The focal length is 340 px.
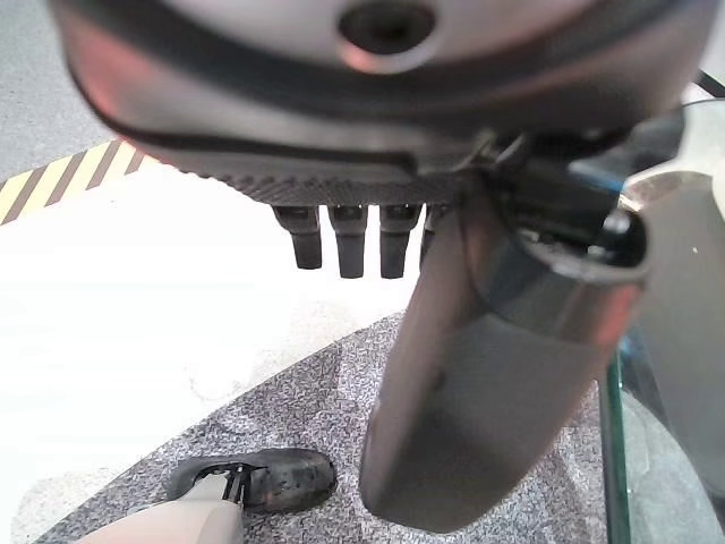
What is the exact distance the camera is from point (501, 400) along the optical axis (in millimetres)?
71

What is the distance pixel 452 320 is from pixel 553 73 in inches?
1.71

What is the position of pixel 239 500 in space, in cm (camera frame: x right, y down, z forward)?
(-16.5, 25.5, 40.9)

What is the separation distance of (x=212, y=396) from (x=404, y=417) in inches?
18.97

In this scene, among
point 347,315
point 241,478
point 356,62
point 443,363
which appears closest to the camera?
point 356,62

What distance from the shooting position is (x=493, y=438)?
0.077 meters

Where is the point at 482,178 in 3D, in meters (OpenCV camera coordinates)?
(0.019, -0.020, 0.064)

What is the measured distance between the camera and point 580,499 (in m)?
0.489

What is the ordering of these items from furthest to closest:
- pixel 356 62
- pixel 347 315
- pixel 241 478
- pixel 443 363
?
pixel 347 315 > pixel 241 478 > pixel 443 363 > pixel 356 62

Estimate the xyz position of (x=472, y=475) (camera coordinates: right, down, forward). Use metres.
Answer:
(0.023, 0.046, 0.083)

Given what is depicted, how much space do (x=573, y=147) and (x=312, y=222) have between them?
0.096m

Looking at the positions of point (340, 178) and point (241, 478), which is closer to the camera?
point (340, 178)

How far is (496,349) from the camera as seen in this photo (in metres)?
0.066

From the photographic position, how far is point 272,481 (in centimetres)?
43.1

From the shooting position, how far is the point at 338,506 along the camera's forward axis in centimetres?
45.5

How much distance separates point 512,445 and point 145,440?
536 mm

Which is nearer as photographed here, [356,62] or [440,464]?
[356,62]

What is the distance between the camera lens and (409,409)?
0.081 meters

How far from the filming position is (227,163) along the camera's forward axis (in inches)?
2.52

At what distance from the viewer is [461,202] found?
0.225 ft

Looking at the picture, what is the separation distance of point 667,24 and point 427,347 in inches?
2.52

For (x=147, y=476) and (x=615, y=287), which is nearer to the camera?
(x=615, y=287)
